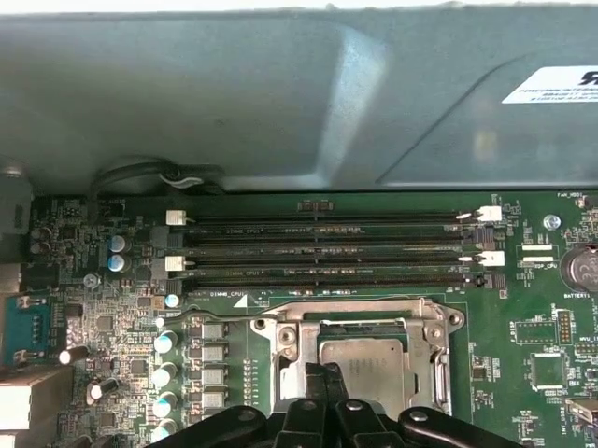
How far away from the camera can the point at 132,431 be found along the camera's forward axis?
0.172 meters

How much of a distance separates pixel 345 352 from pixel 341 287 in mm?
29

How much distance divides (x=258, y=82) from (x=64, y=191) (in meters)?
0.138

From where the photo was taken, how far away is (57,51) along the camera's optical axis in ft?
0.229

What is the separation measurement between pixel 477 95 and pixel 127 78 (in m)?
0.078

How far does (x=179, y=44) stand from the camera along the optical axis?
0.225ft

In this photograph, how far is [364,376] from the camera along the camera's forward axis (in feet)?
0.550

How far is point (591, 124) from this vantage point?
0.100 meters

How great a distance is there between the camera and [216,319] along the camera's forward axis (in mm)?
176

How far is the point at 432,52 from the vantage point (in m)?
0.064

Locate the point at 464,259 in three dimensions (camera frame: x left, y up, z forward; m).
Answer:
(-0.079, -0.015, 0.176)

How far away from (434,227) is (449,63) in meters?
0.122

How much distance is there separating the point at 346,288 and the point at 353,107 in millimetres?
105

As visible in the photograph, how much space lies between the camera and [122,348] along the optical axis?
6.92 inches

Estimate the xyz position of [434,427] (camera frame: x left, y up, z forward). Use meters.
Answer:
(-0.037, -0.055, 0.101)

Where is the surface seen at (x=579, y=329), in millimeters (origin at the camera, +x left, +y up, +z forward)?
(-138, -50, 179)

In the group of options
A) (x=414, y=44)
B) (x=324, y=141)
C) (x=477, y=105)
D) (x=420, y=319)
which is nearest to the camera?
(x=414, y=44)

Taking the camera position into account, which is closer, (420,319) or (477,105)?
(477,105)

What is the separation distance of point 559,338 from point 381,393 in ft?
0.305

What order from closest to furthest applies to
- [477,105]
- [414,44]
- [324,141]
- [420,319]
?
1. [414,44]
2. [477,105]
3. [324,141]
4. [420,319]

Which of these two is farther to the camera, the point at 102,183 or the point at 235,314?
the point at 235,314

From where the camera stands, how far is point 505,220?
0.184 meters

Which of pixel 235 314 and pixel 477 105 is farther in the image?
pixel 235 314
